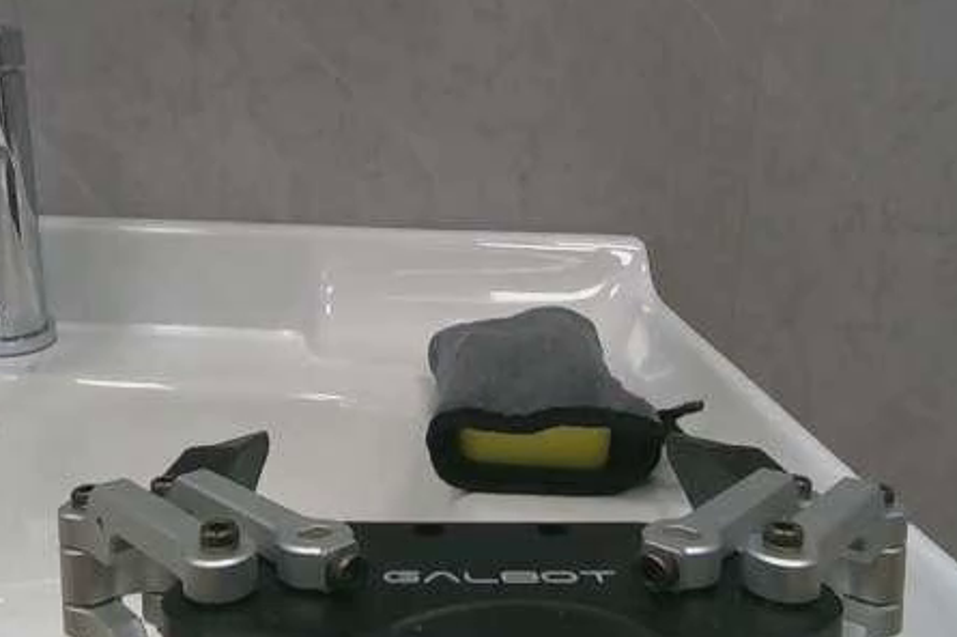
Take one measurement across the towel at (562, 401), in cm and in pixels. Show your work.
Actual size ≈ 11.4 cm
Endpoints: (436, 398), (702, 405)
Size in pixels = sqrt((702 - 436)^2 + (405 - 398)^2) = 266 px
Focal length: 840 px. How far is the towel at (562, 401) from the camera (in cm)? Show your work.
Distance from the camera = focal length * actual size / size in pixels = 840 * 11.4 / 266 = 36.0 cm
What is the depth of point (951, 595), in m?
0.228
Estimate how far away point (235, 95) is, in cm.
55.3
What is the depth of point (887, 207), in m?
0.586
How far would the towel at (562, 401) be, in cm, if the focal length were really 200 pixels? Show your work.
Distance from the camera = focal length * actual size / size in pixels = 200 * 11.4 / 266 = 8.6 cm
